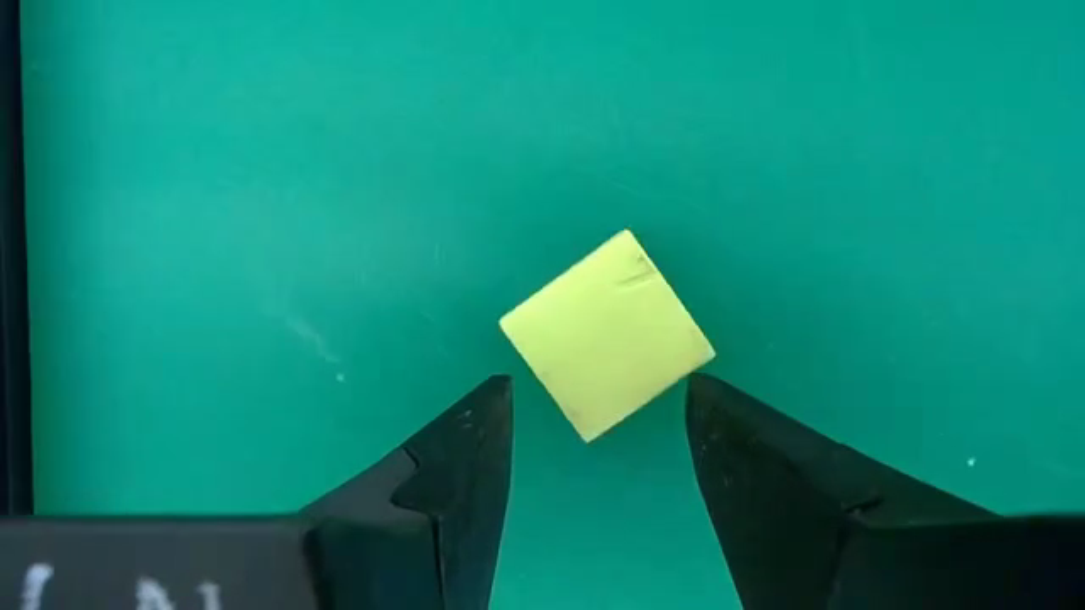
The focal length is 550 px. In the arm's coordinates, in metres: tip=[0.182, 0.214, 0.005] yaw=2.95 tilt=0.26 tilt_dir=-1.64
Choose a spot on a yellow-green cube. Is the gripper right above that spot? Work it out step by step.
Yellow-green cube: pixel (606, 332)
Going straight down, the gripper lands at: (597, 406)
Error right in the image ≈ 0.001 m
Error up in the image ≈ 0.015 m
Image right, in the arm's axes = (cos(yaw), sin(yaw)) = (cos(2.95), sin(2.95)) = (-0.982, 0.190)
Image up, in the arm's axes = (-sin(yaw), cos(yaw)) = (-0.190, -0.982)
Move = error right · image right + error up · image up = 0.001 · (-0.982, 0.190) + 0.015 · (-0.190, -0.982) = (-0.004, -0.015) m
Goal = tip + move = (0.182, 0.214) + (-0.004, -0.015) = (0.178, 0.199) m
Distance to move = √((-0.004)² + (-0.015)²) = 0.016 m
Lined up (within 0.02 m)? 0.016 < 0.02, so yes
